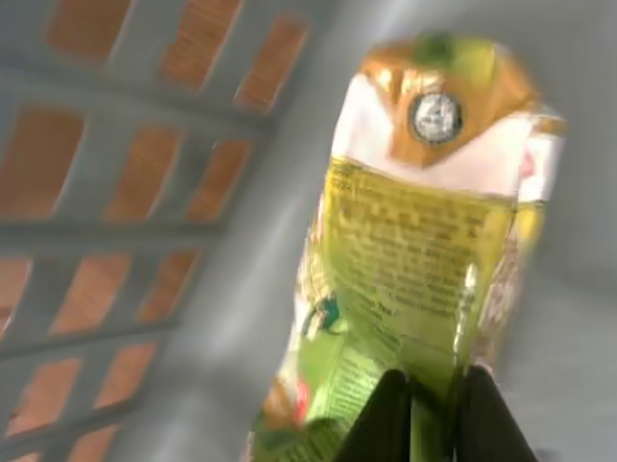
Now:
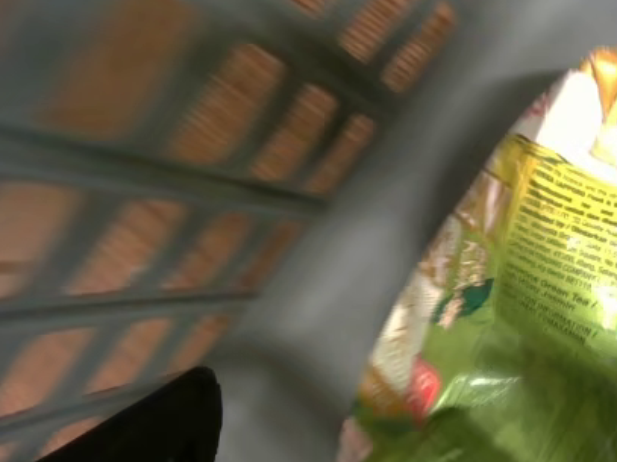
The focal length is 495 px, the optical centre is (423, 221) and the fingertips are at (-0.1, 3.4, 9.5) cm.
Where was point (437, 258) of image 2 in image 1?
[300, 273]
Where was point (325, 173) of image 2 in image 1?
[201, 201]
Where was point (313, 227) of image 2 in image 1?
[217, 250]
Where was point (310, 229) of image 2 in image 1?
[214, 252]
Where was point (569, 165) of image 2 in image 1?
[370, 170]
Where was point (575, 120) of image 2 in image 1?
[364, 125]
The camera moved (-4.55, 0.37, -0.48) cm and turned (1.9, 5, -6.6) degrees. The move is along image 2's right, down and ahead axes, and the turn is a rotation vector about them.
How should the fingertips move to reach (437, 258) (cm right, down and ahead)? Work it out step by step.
Match in image 1: (300, 273)
Lens distortion: small
Without the rotation = (300, 273) rotated by (-1.9, -5, 6.6) degrees = (246, 274)
Parallax in x = 246 - 437 = -191 px
Pixels from centre = 246 - 423 = -177 px
Depth = (focal length · move right - pixels from centre · move ahead) / parallax = (495 · (-4.55) - (-177) · (-0.48)) / (-191) = (-2252.25 - 84.96) / (-191) = -2337.21 / (-191) = 12.2 cm
Right of the camera = (x - centre x) · depth / focal length = (437 - 423) · 12.2 / 495 = 0.3 cm
Down from the camera = (y - centre y) · depth / focal length = (258 - 221) · 12.2 / 495 = 0.9 cm
Offset = (right, down, depth) - fingertips = (0.3, 0.9, 12.2) - (-0.1, 3.4, 9.5) = (0.4, -2.5, 2.7) cm
Is that point where the fingertips would close? no
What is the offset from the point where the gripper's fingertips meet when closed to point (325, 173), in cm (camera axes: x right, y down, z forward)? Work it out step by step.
Match in image 1: (201, 201)
Lens distortion: small
Without the rotation = (201, 201) rotated by (-1.9, -5, 6.6) degrees = (150, 188)
Parallax in x = 150 - 325 = -175 px
Pixels from centre = 150 - 423 = -273 px
Depth = (focal length · move right - pixels from centre · move ahead) / parallax = (495 · (-4.55) - (-273) · (-0.48)) / (-175) = (-2252.25 - 131.04) / (-175) = -2383.29 / (-175) = 13.6 cm
Right of the camera = (x - centre x) · depth / focal length = (325 - 423) · 13.6 / 495 = -2.7 cm
Down from the camera = (y - centre y) · depth / focal length = (173 - 221) · 13.6 / 495 = -1.3 cm
Offset = (right, down, depth) - fingertips = (-2.7, -1.3, 13.6) - (-0.1, 3.4, 9.5) = (-2.6, -4.7, 4.1) cm
Is that point where the fingertips would close? no
